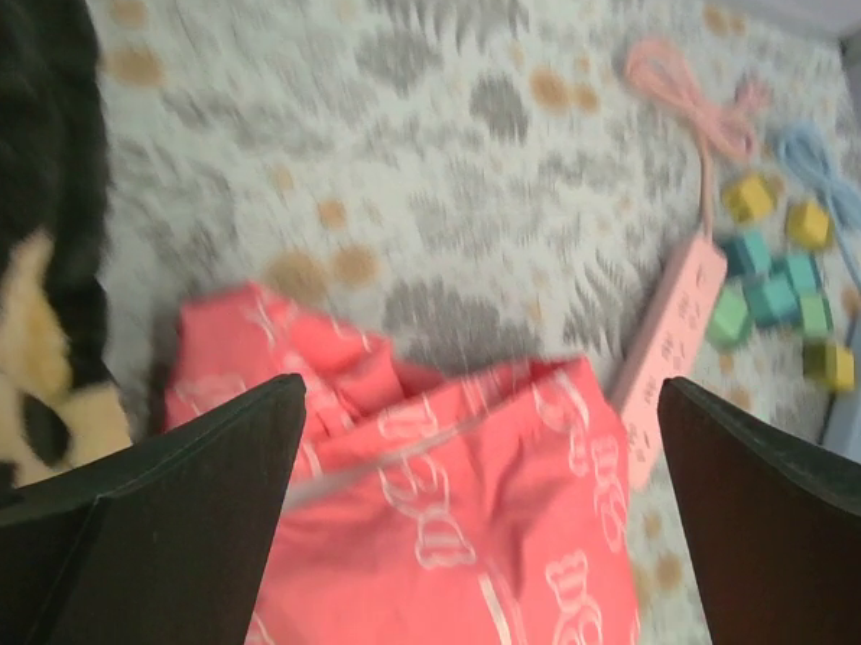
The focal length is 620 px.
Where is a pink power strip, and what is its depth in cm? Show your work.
Position in the image: (669, 338)
Edges: (631, 346), (690, 369)
Apparent size = sqrt((690 - 631)^2 + (369 - 346)^2) = 63 px
Real size ≈ 5.2 cm
Depth = focal length * real size / apparent size = 620 * 5.2 / 63 = 51.2 cm
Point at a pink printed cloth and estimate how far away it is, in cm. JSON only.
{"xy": [448, 543], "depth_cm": 31.5}
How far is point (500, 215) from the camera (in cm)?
48.4
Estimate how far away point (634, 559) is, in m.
0.466
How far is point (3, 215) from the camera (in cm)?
21.1
